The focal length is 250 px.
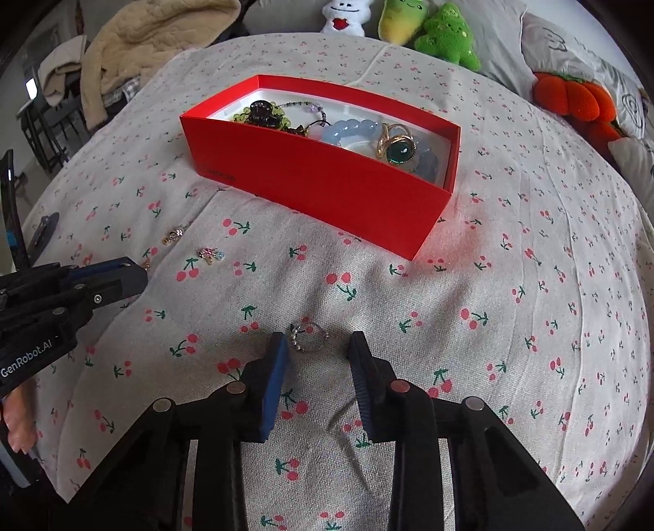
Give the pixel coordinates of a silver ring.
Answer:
(309, 336)

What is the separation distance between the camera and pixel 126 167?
191mm

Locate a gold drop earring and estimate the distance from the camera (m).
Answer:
[174,236], 0.149 m

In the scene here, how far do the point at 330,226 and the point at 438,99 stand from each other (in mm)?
275

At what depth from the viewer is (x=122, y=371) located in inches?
3.84

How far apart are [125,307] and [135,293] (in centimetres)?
1.2

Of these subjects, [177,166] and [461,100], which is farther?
[461,100]

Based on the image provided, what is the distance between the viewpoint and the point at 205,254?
0.470 feet

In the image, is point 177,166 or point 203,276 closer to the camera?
point 203,276

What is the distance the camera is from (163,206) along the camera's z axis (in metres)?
0.163

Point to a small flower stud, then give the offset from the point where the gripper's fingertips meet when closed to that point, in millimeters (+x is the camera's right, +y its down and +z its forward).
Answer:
[210,255], offset (-67, -49, 14)

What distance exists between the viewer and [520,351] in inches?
4.26

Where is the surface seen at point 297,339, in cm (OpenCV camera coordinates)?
(-1.1, 3.2, 12.1)

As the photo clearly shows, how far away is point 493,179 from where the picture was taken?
185 millimetres

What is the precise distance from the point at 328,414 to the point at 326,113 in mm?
198

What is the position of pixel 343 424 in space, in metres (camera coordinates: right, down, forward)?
(0.010, 0.064, 0.094)

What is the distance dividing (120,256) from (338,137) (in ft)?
0.566

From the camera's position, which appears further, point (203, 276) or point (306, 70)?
point (306, 70)

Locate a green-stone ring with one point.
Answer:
(398, 147)

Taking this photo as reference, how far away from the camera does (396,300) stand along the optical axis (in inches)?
5.15

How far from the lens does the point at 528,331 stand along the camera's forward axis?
0.373 ft

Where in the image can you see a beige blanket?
(138,44)
